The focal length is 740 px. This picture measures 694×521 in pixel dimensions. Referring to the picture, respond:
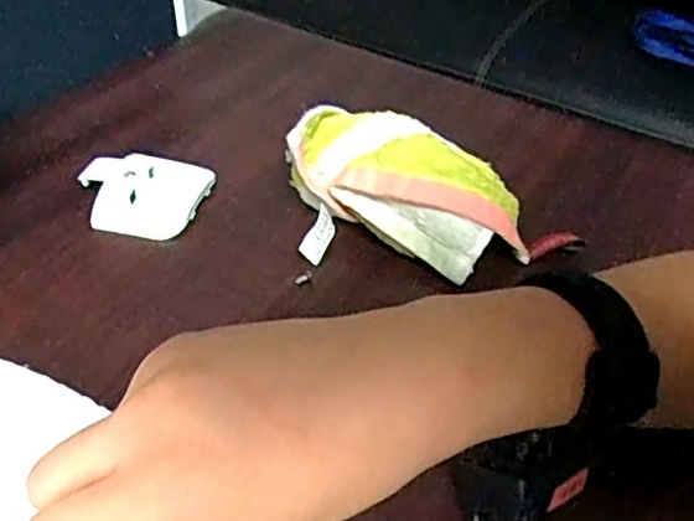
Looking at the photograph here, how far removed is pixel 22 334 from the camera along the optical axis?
1.309 feet

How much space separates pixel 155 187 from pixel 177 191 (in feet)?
0.049

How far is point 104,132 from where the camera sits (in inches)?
21.99

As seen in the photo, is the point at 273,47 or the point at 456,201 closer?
the point at 456,201

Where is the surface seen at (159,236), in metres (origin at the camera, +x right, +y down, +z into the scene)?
(-0.118, -0.015, 0.466)

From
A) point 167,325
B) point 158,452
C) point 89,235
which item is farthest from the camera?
point 89,235

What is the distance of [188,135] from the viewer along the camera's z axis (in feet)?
1.819

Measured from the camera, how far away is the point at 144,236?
0.466 m

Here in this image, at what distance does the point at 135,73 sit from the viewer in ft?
2.040

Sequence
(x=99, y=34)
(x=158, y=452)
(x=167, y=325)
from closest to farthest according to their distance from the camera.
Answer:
(x=158, y=452) < (x=167, y=325) < (x=99, y=34)

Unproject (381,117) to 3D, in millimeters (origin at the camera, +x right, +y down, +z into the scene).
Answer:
(22, -93, 480)

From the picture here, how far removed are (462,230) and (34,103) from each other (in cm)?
34.6

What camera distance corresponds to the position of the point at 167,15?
0.662 metres

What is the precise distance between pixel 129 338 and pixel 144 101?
255 mm

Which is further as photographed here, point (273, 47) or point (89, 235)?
point (273, 47)

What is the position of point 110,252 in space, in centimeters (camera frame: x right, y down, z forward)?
(-14.6, -0.5, 45.6)

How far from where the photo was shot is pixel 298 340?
22.8cm

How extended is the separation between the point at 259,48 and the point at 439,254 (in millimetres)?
328

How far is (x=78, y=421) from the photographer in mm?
278

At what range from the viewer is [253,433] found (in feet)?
0.656

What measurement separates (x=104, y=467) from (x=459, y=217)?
0.886 ft

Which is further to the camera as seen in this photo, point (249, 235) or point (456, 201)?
point (249, 235)
